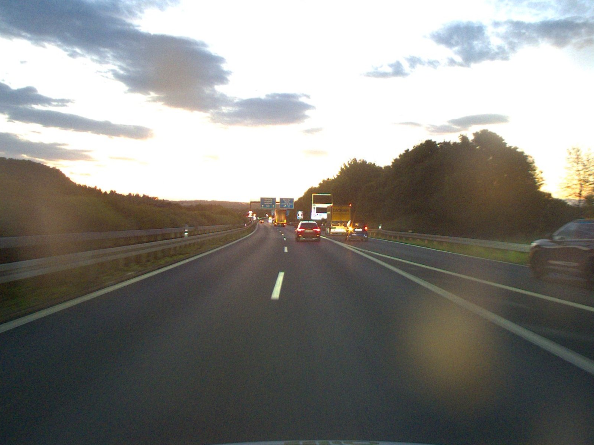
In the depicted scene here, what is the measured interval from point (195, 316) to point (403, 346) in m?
3.71

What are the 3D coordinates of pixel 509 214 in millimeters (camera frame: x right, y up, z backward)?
(23411, 836, -65904)

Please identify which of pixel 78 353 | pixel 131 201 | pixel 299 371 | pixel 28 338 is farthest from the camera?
pixel 131 201

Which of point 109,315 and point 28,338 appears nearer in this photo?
point 28,338

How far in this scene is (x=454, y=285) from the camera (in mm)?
14421

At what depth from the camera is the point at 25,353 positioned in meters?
6.90

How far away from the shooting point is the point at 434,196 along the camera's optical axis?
73799mm

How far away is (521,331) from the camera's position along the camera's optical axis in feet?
27.6

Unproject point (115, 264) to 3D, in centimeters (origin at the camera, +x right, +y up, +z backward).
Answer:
(-577, -128, -1907)

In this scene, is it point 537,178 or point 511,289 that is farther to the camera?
point 537,178

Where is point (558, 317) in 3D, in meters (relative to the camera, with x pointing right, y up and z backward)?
(4.22, -1.46, -9.66)

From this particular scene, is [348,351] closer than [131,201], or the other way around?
[348,351]

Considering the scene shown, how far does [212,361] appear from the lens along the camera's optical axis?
657cm

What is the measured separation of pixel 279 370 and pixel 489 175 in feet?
234

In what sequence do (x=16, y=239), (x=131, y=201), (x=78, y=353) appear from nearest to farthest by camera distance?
(x=78, y=353) < (x=16, y=239) < (x=131, y=201)

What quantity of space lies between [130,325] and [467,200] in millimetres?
66561

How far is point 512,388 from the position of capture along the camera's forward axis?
18.1 feet

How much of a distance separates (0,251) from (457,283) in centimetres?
1023

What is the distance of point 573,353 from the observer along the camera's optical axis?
7.07m

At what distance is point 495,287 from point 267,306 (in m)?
6.11

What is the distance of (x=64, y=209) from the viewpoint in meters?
15.5

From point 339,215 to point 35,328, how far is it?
5134 cm

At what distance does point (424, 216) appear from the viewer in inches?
2851
